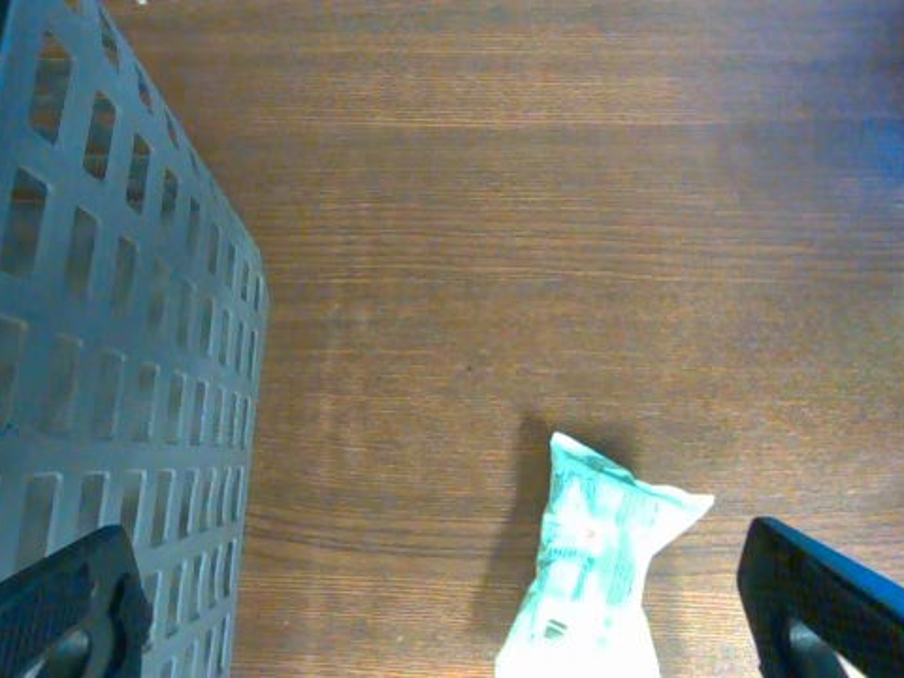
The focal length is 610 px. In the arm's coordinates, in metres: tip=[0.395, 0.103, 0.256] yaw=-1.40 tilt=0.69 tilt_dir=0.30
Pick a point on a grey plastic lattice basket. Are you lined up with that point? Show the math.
Grey plastic lattice basket: pixel (98, 347)
Spot straight below the gripper: (488, 504)
Offset right in the image ≈ -0.109 m
Offset up in the image ≈ 0.049 m
Image right, in the arm's axes = (cos(yaw), sin(yaw)) = (cos(-1.40), sin(-1.40)) = (0.170, -0.985)
Image up, in the arm's axes = (-sin(yaw), cos(yaw)) = (0.985, 0.170)
Move = offset right * image right + offset up * image up = -0.109 * (0.170, -0.985) + 0.049 * (0.985, 0.170) = (0.030, 0.116) m
New position = tip + move = (0.395, 0.103) + (0.030, 0.116) = (0.425, 0.219) m
Distance to move = sqrt(0.030^2 + 0.116^2) = 0.120 m
Lined up (within 0.02 m)? 0.120 >= 0.02, so no
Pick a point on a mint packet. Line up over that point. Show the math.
Mint packet: pixel (614, 516)
Spot straight below the gripper: (488, 504)
Offset right in the image ≈ 0.064 m
Offset up in the image ≈ -0.005 m
Image right, in the arm's axes = (cos(yaw), sin(yaw)) = (cos(-1.40), sin(-1.40)) = (0.170, -0.985)
Image up, in the arm's axes = (-sin(yaw), cos(yaw)) = (0.985, 0.170)
Move = offset right * image right + offset up * image up = 0.064 * (0.170, -0.985) + (-0.005) * (0.985, 0.170) = (0.006, -0.064) m
New position = tip + move = (0.395, 0.103) + (0.006, -0.064) = (0.401, 0.039) m
Distance to move = sqrt(0.006^2 + (-0.064)^2) = 0.064 m
Lined up to begin with (within 0.02 m)? 0.064 >= 0.02, so no
